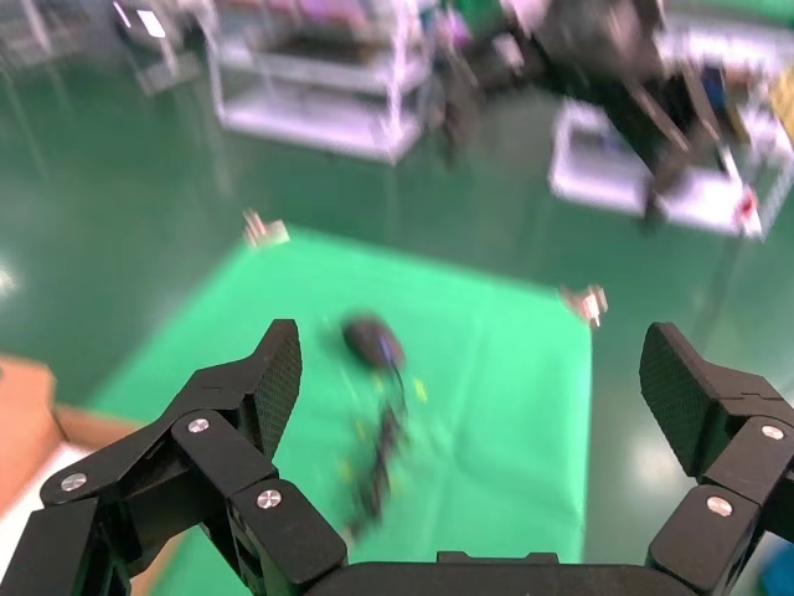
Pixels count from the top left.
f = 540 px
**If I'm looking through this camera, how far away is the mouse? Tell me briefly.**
Roughly 72.9 centimeters.

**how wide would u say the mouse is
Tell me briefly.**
Close to 6.0 centimeters.

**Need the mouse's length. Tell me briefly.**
Maybe 9.9 centimeters.

